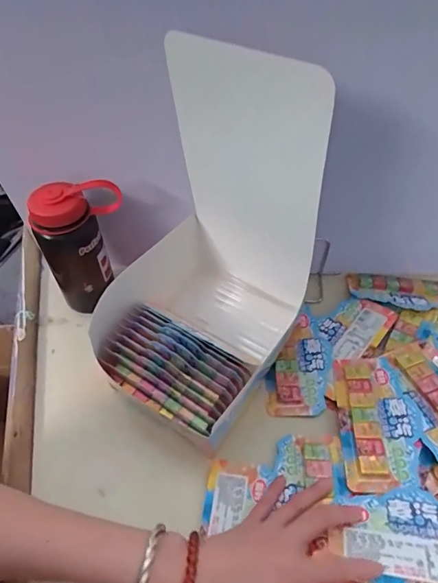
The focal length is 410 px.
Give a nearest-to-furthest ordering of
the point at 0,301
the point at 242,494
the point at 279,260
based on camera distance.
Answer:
1. the point at 242,494
2. the point at 279,260
3. the point at 0,301

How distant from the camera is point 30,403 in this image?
46.5 cm

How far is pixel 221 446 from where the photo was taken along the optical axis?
431 millimetres

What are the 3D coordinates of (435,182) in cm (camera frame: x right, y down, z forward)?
(26.8, -13.5, 50.0)

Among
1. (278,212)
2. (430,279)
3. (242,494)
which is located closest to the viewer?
(242,494)

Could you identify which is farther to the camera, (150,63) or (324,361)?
(324,361)

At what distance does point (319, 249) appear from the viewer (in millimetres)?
512

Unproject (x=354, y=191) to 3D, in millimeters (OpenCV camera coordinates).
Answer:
(156, -115, 465)

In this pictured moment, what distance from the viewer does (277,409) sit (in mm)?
452

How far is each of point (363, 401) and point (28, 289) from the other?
0.45 m

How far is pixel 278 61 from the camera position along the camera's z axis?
0.970 ft

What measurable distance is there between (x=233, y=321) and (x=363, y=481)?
0.23 m

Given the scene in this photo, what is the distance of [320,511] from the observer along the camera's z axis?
33.4 centimetres

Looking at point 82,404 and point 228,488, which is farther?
point 82,404

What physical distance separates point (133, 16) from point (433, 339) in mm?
469

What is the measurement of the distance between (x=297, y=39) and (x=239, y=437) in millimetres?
387

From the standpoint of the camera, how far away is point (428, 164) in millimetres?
486

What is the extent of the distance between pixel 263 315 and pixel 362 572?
28.0 cm

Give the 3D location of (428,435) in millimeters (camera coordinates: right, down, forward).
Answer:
(207, 142, 400)

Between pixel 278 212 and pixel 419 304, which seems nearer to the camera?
pixel 278 212

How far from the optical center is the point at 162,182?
1.474 feet

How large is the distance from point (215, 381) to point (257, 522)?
133 mm

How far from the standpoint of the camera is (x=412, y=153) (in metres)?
0.47
